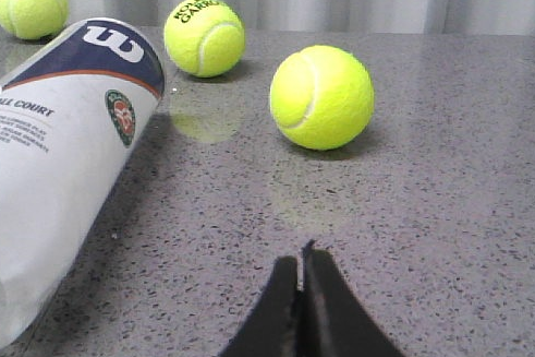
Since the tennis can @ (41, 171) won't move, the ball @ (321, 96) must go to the left in the image to meet it.
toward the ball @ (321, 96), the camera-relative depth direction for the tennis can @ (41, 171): farther
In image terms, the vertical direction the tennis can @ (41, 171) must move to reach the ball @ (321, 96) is up.
